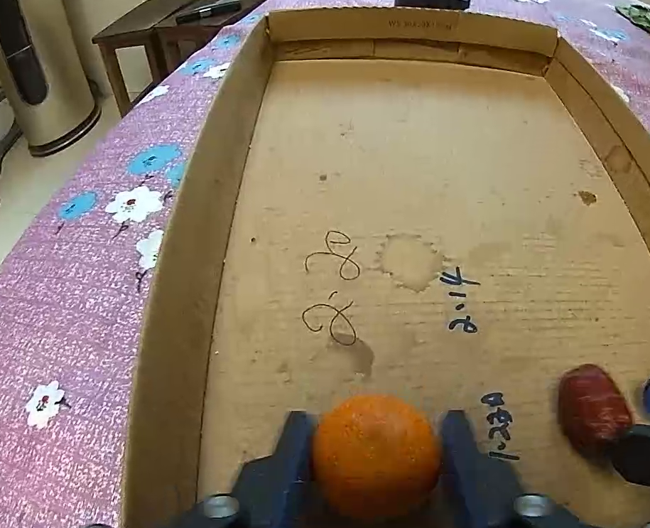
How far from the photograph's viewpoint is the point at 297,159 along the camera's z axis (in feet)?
0.679

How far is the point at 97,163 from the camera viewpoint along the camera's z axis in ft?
0.703

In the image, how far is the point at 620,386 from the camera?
0.415 feet

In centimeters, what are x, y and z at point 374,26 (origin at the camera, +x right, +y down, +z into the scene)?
(2.8, -15.8, 25.9)

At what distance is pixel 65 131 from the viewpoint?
1.586 m

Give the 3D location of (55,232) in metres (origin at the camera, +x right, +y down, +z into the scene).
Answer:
(-0.131, -0.019, 0.183)

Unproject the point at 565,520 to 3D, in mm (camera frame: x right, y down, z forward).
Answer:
(43, 47, 61)

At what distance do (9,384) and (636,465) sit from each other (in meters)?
0.214

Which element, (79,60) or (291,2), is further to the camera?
(79,60)

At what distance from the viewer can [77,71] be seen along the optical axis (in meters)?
1.542

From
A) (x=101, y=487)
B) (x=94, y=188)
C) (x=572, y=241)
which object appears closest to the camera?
(x=101, y=487)

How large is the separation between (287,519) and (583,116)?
0.874 feet

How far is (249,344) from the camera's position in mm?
147

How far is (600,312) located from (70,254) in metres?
0.224

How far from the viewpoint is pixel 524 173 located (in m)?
0.198

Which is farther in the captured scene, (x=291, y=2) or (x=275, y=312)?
(x=291, y=2)

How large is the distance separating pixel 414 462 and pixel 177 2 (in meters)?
1.641

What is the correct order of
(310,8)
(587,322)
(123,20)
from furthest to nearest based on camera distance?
(123,20), (310,8), (587,322)

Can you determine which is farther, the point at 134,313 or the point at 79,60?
the point at 79,60

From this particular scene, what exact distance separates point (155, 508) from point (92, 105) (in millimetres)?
2054

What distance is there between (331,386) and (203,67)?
24.0 centimetres

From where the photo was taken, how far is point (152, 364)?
0.111m

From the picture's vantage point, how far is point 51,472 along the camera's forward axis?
0.373 feet
